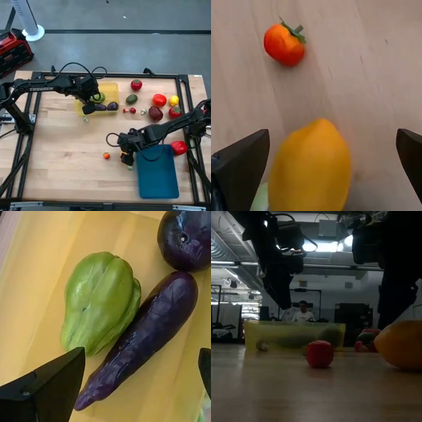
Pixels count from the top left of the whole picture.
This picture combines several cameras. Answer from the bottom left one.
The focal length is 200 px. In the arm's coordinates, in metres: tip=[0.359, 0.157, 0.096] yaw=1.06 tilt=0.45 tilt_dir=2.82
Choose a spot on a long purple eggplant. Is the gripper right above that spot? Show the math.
Long purple eggplant: pixel (142, 338)
Going straight down, the gripper lands at: (144, 349)
Error right in the image ≈ -0.001 m
Error up in the image ≈ 0.011 m
Image right, in the arm's axes = (cos(yaw), sin(yaw)) = (cos(1.06), sin(1.06)) = (0.489, 0.872)
Image up, in the arm's axes = (-sin(yaw), cos(yaw)) = (-0.872, 0.489)
Move = error right · image right + error up · image up = -0.001 · (0.489, 0.872) + 0.011 · (-0.872, 0.489) = (-0.010, 0.005) m
Target = tip + move = (0.359, 0.157) + (-0.010, 0.005) = (0.349, 0.162) m
Length of the move = √((-0.010)² + 0.005²) = 0.011 m
Lined up (within 0.02 m)? 0.011 < 0.02, so yes
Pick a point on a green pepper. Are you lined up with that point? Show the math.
Green pepper: pixel (99, 301)
Going straight down, the gripper lands at: (144, 349)
Error right in the image ≈ -0.038 m
Error up in the image ≈ 0.041 m
Image right, in the arm's axes = (cos(yaw), sin(yaw)) = (cos(1.06), sin(1.06)) = (0.489, 0.872)
Image up, in the arm's axes = (-sin(yaw), cos(yaw)) = (-0.872, 0.489)
Move = error right · image right + error up · image up = -0.038 · (0.489, 0.872) + 0.041 · (-0.872, 0.489) = (-0.054, -0.013) m
Target = tip + move = (0.359, 0.157) + (-0.054, -0.013) = (0.305, 0.144) m
Length of the move = √((-0.054)² + (-0.013)²) = 0.056 m
Lined up (within 0.02 m)? 0.056 ≥ 0.02, so no
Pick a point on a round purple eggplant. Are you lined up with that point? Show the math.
Round purple eggplant: pixel (195, 237)
Going straight down, the gripper lands at: (144, 349)
Error right in the image ≈ 0.044 m
Error up in the image ≈ 0.096 m
Image right, in the arm's axes = (cos(yaw), sin(yaw)) = (cos(1.06), sin(1.06)) = (0.489, 0.872)
Image up, in the arm's axes = (-sin(yaw), cos(yaw)) = (-0.872, 0.489)
Move = error right · image right + error up · image up = 0.044 · (0.489, 0.872) + 0.096 · (-0.872, 0.489) = (-0.062, 0.085) m
Target = tip + move = (0.359, 0.157) + (-0.062, 0.085) = (0.297, 0.242) m
Length of the move = √((-0.062)² + 0.085²) = 0.105 m
Lined up (within 0.02 m)? 0.105 ≥ 0.02, so no
